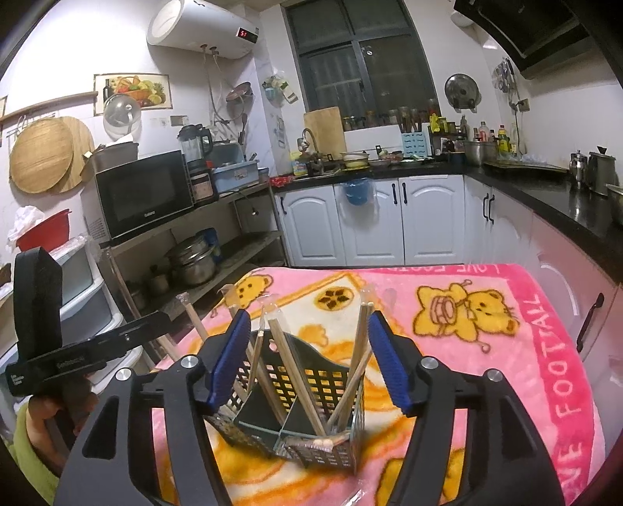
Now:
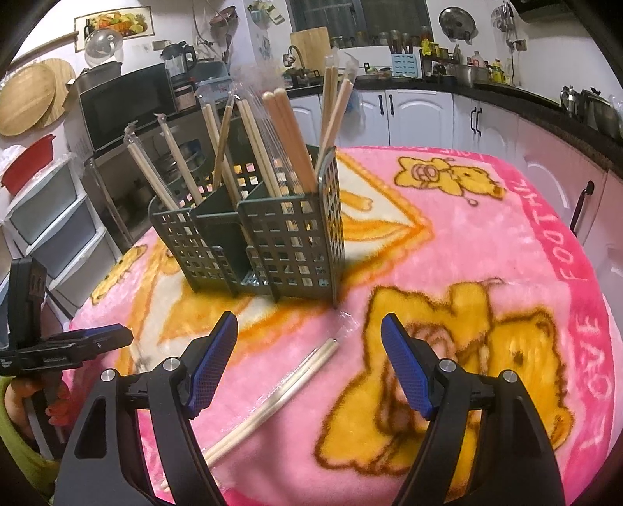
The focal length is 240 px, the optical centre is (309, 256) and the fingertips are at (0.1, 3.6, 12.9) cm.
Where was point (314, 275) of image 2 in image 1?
[337, 454]
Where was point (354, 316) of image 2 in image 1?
[369, 482]
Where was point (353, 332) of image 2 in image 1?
[368, 494]
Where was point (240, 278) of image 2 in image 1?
[273, 449]
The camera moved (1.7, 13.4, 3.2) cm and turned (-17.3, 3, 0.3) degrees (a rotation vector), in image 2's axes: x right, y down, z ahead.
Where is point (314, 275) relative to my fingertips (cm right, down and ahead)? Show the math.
In image 1: (337, 454)
Lens distortion: too large to triangulate
Depth by eye ≈ 19.7 cm
Right of the camera = (x - centre x) × depth / focal length = (314 - 309) × 19.7 / 240 = 0.4 cm
Down from the camera = (y - centre y) × depth / focal length = (275 - 256) × 19.7 / 240 = 1.6 cm
From the fingertips = (right, down, depth) - fingertips = (0.4, 1.6, 19.7) - (0.1, 3.6, 12.9) = (0.3, -2.0, 6.8) cm
If I closed now, would that point be between the fingertips? no
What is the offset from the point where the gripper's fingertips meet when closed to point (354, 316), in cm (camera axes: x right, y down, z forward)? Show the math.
In image 1: (369, 482)
Lens distortion: too large to triangulate
Depth by eye ≈ 20.0 cm
Right of the camera ≈ 3.9 cm
Down from the camera ≈ 5.2 cm
From the fingertips = (right, down, depth) - fingertips = (3.9, 5.2, 20.0) - (0.1, 3.6, 12.9) = (3.8, 1.6, 7.1) cm
If I closed now, would that point be between the fingertips? no
